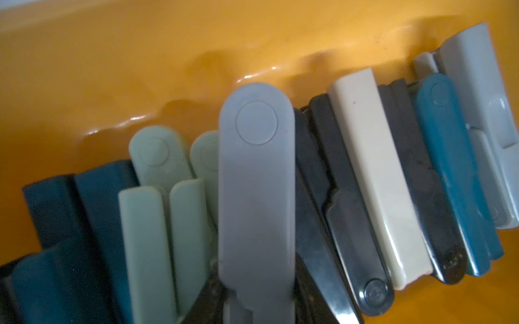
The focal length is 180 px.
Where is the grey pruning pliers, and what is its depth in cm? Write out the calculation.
Position in the image: (255, 182)
Opposite edges: (218, 203), (295, 203)
Span in the image = 295 - 218 = 77 px
Physical span ≈ 3.0 cm
Distance = focal length × physical span / span in the image = 180 × 3.0 / 77 = 7.0 cm
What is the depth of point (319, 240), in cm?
11.0
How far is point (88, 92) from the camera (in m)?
0.104
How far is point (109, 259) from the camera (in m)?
0.101
